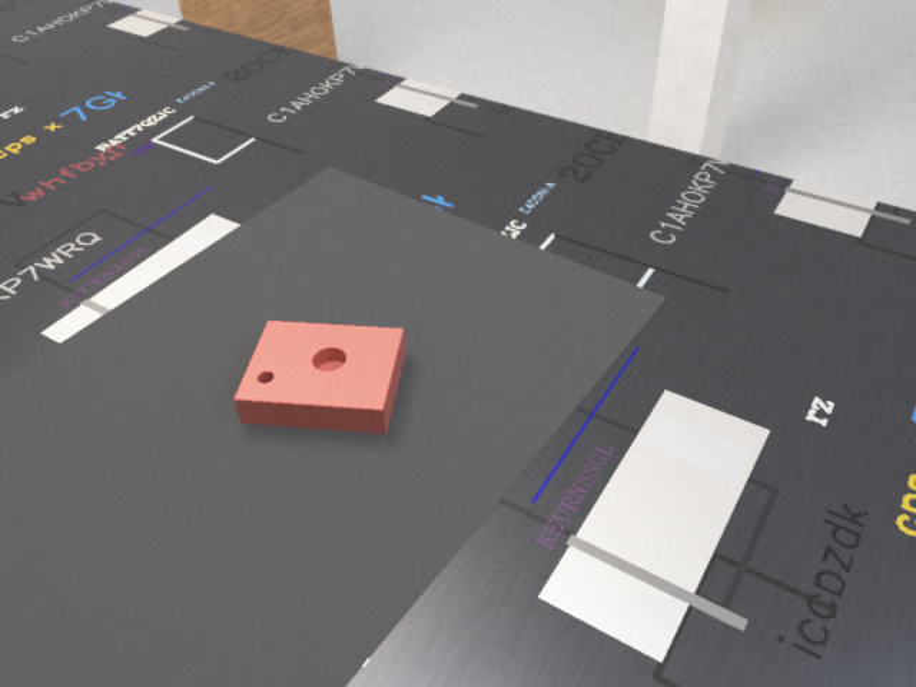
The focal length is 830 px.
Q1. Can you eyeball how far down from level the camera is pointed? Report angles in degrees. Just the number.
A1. 43

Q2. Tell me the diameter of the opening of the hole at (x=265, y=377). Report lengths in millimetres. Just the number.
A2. 9

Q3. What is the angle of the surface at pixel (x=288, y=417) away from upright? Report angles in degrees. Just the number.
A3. 0

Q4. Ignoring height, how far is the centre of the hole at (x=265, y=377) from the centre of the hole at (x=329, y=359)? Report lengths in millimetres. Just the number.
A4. 36

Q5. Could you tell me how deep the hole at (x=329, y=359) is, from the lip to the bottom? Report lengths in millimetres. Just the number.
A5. 11

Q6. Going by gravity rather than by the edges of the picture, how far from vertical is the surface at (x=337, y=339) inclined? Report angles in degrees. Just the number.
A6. 89

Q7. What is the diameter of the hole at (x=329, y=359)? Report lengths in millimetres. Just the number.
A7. 19

